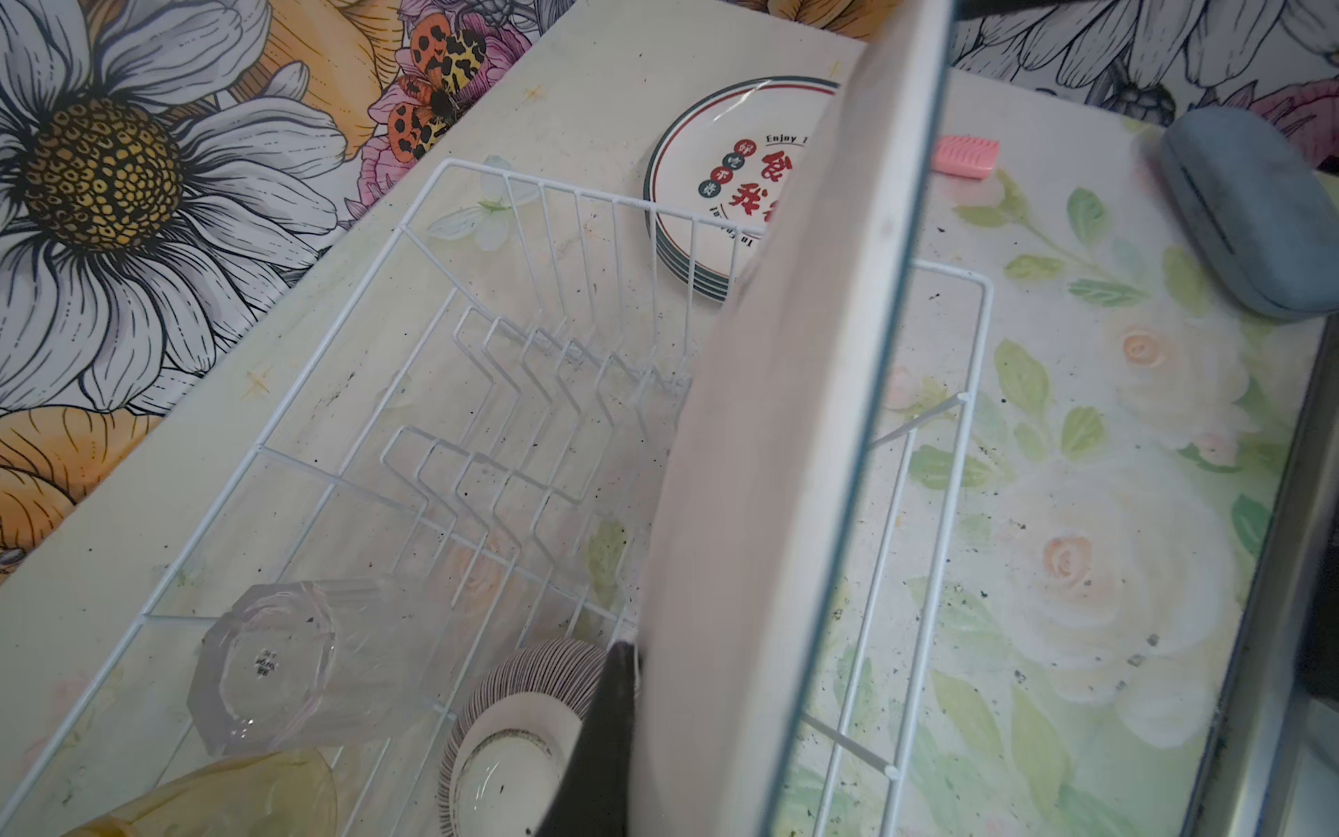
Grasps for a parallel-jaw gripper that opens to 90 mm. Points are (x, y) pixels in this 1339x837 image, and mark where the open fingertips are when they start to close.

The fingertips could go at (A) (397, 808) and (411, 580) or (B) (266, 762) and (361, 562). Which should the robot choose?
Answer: B

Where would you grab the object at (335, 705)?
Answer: [[297, 774], [331, 562]]

